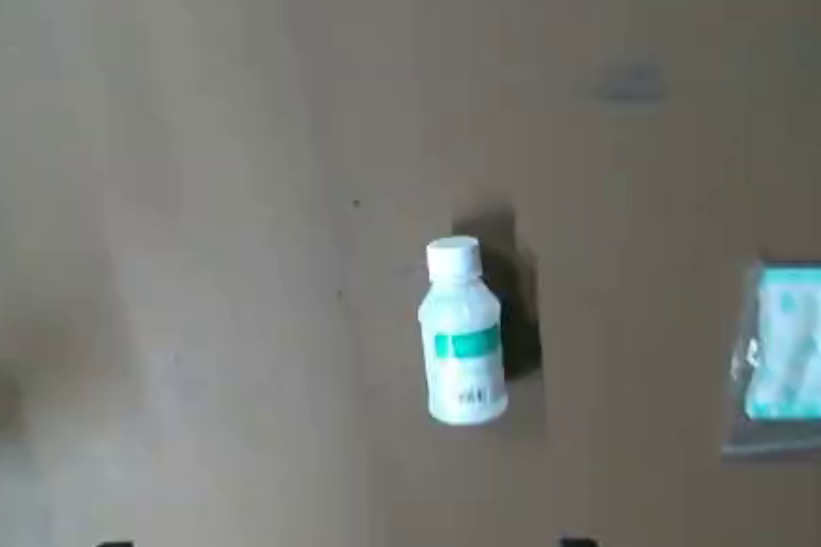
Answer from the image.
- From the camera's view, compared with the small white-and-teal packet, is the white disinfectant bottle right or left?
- Left.
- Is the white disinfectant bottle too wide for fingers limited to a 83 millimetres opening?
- Nope.
